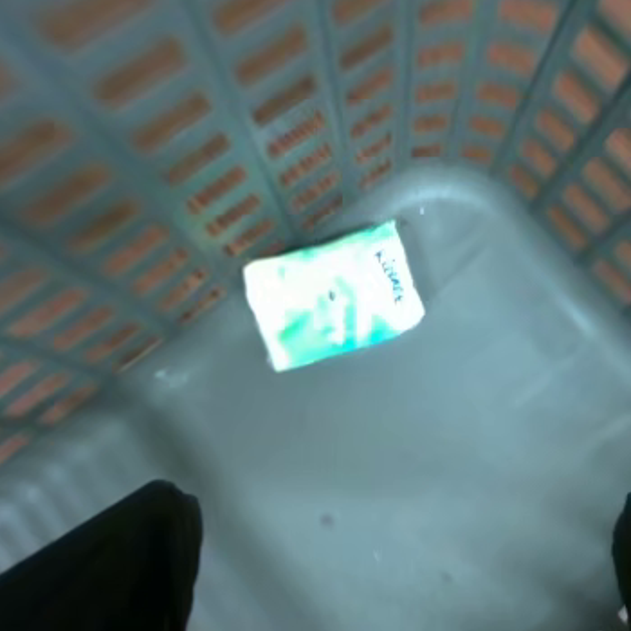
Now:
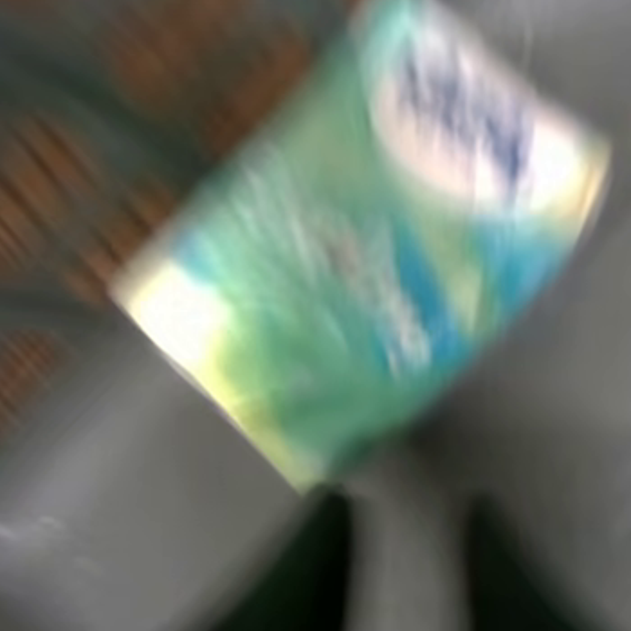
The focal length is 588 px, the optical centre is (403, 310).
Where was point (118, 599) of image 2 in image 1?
[204, 409]
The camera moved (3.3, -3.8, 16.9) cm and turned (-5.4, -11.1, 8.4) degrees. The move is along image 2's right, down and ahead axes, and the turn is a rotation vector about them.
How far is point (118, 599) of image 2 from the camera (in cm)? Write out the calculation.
In image 1: (204, 409)
Lens distortion: small
With the camera's turn undone = (204, 409) rotated by (5.4, 11.1, -8.4) degrees = (337, 368)
Disparity in y = 368 - 599 = -231 px
Pixels from centre = 368 - 310 = 58 px
Depth = (focal length * move down - pixels from centre * move ahead) / disparity = (588 * (-3.8) - 58 * 16.9) / (-231) = (-2234.4 - 980.2) / (-231) = -3214.6 / (-231) = 13.9 cm
